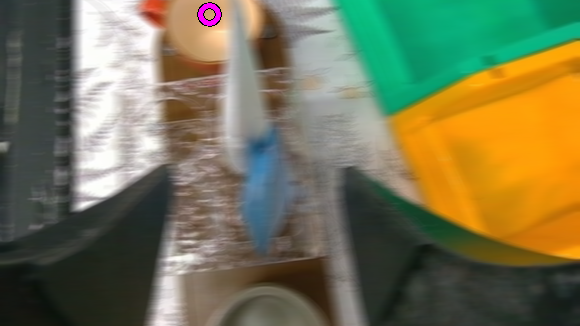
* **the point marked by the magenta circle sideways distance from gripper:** 0.031 m left
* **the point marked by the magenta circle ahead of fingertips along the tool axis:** 0.139 m
